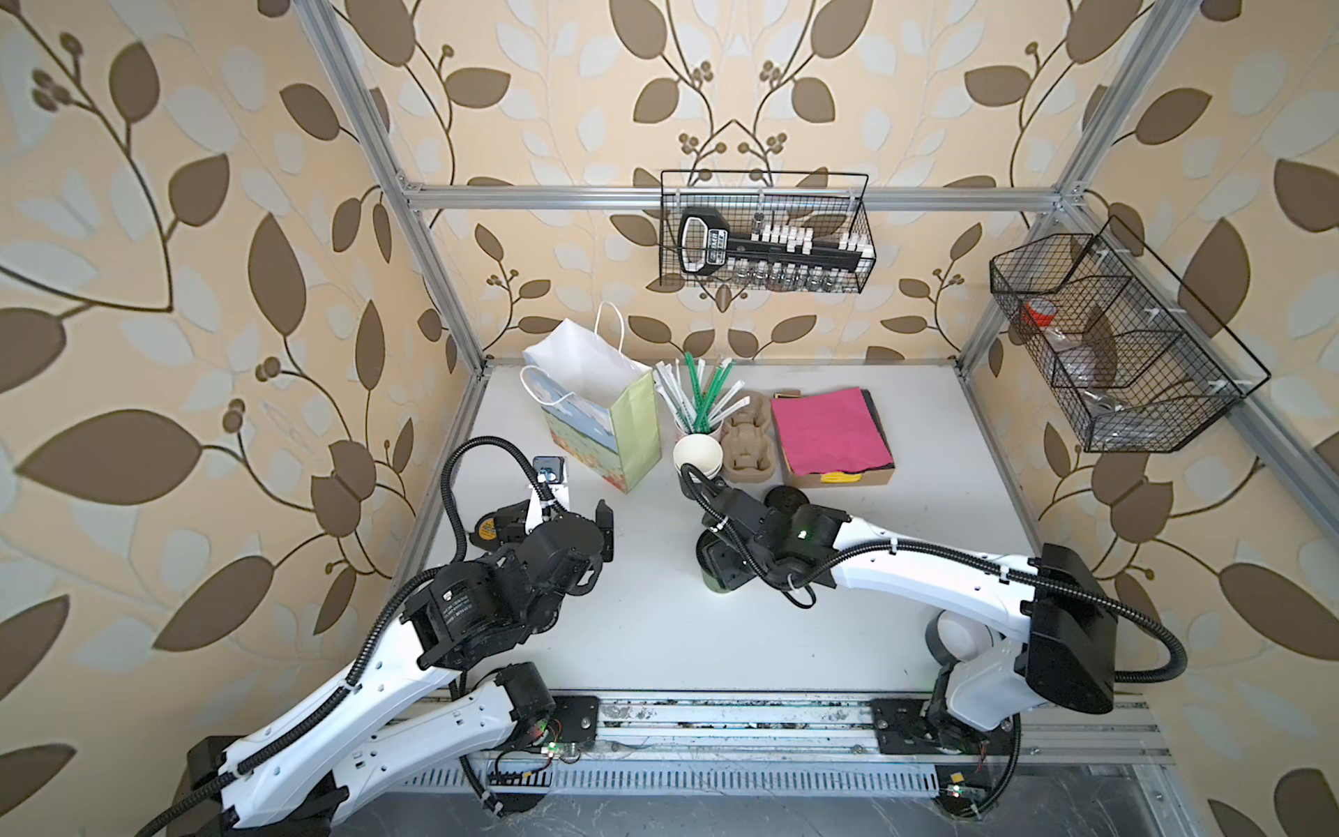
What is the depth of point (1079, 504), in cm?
92.1
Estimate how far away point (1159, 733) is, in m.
0.752
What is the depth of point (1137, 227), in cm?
78.4
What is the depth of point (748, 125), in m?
0.854
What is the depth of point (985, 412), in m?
1.188
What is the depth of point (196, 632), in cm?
55.5
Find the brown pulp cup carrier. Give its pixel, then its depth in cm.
(748, 445), 101.6 cm
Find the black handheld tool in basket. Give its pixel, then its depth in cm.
(705, 245), 86.0 cm
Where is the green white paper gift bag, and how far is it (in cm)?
(602, 404), 81.7 cm
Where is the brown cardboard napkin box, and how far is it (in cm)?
(870, 476), 99.3 cm
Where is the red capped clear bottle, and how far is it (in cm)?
(1036, 311), 88.0 cm
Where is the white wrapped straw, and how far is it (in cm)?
(667, 379), 95.4 cm
